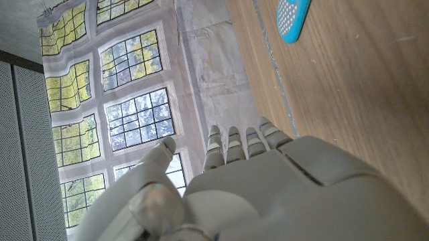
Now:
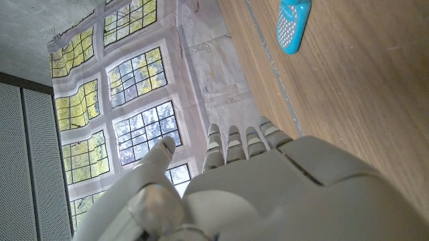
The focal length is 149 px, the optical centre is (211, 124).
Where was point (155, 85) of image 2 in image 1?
[149, 70]
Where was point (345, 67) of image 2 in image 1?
[347, 61]
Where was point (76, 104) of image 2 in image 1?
[67, 85]
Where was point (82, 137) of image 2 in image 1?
[73, 120]
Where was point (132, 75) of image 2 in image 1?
[125, 58]
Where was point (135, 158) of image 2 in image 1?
[127, 144]
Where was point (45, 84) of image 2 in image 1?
[37, 61]
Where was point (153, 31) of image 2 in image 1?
[150, 11]
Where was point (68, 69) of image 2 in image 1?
[59, 48]
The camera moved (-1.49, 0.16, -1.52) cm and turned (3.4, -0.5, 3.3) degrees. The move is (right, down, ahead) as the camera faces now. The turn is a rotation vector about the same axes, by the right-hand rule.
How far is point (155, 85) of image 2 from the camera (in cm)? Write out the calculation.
In image 1: (149, 70)
Lens distortion: small
Corrected for the turn = (149, 70) rotated by (-3.4, 0.5, -3.3) degrees = (149, 83)
Shift in x = 149 - 155 = -6 px, too small to triangulate
Depth: about 59.8 cm
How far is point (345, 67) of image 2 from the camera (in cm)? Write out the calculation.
In image 1: (347, 61)
Lens distortion: small, but non-square pixels can throw off triangulation
Depth: about 13.9 cm
